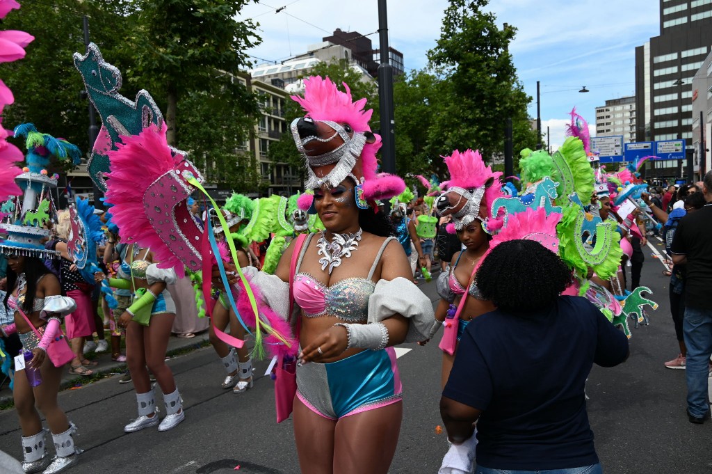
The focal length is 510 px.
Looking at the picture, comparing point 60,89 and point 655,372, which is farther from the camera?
point 60,89

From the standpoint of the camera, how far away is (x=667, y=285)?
9.83 metres

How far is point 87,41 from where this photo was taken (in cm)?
981

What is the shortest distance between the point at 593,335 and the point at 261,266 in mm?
6670

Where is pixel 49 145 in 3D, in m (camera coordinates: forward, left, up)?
(4.11, 2.48, 0.74)

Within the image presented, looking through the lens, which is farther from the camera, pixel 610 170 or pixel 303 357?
pixel 610 170

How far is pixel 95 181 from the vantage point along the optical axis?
9.79 ft

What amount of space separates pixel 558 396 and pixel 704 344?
2.96m

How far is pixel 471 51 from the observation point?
13453 millimetres

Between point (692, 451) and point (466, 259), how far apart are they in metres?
2.11

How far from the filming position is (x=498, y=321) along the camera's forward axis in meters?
1.83

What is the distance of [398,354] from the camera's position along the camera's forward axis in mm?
6086

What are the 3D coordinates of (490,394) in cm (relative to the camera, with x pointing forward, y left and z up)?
(175, -47, -54)

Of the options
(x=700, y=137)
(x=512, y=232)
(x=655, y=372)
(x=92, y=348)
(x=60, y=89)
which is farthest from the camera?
(x=700, y=137)

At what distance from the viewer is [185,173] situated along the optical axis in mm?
2236

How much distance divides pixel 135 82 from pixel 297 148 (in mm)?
7312

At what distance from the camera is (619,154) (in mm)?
34594

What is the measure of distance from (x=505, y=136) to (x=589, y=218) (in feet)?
33.2

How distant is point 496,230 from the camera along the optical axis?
135 inches

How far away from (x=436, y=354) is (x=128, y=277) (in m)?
3.51

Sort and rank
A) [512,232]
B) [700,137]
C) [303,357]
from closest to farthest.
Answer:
[303,357]
[512,232]
[700,137]

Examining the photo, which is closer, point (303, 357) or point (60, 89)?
point (303, 357)

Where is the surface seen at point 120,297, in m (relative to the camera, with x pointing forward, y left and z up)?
(5.91, 2.75, -0.71)
